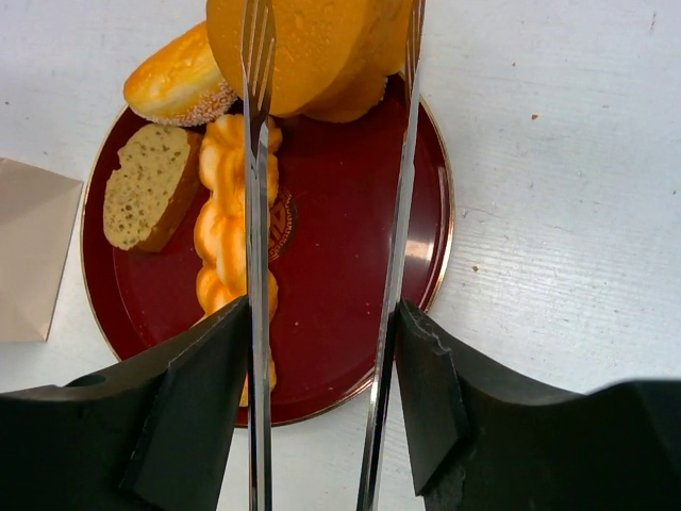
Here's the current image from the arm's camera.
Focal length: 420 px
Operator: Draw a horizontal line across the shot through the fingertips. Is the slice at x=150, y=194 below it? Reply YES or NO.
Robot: NO.
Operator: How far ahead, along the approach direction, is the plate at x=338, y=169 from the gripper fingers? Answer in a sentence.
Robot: The approach-axis offset between the TCP and the plate at x=338, y=169 is 17.1 centimetres.
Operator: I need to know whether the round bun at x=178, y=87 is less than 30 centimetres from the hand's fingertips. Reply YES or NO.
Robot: YES
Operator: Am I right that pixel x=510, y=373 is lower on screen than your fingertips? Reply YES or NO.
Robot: YES.
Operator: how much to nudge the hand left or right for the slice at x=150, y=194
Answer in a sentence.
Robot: The off-center distance of the slice at x=150, y=194 from the gripper centerline is 14.7 centimetres to the left.
